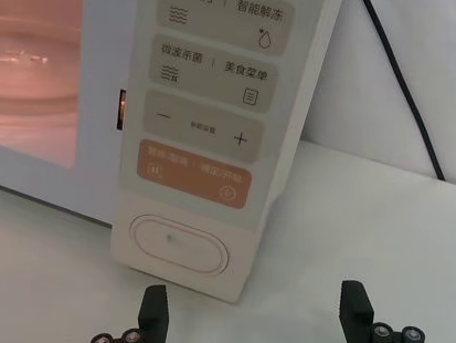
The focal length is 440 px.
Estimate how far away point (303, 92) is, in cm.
20.7
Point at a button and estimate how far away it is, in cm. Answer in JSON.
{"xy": [180, 247], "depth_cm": 24.1}
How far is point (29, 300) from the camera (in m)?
0.237
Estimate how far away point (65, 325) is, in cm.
22.7
